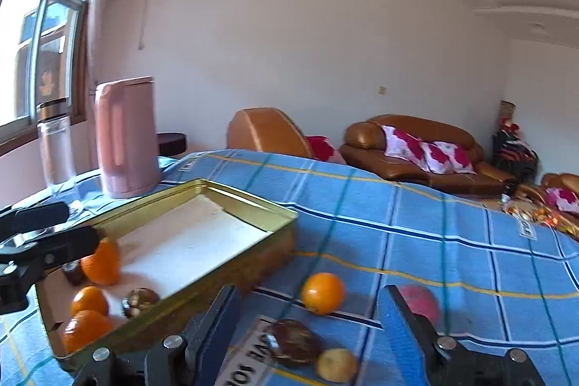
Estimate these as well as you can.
- Assuming the pink jug and the orange located at column 322, row 294 were identical in real size, which would cover fewer pixels, the pink jug or the orange located at column 322, row 294?
= the pink jug
- If a wiper moved rightward across the whole photo, which would it pass later, the pink jug or the orange located at column 322, row 294?
= the orange
- If a background remover erased everything farther away than the nearer of the pink jug and the orange located at column 322, row 294, would the pink jug be erased?
= yes
- Suppose a fan blew on the pink jug from the side that faces the centre of the picture. Which way would it get pushed, right or left?
= left
- To crop the pink jug out of the photo while keeping the orange located at column 322, row 294, which edge should you trim from: top or bottom?
= top
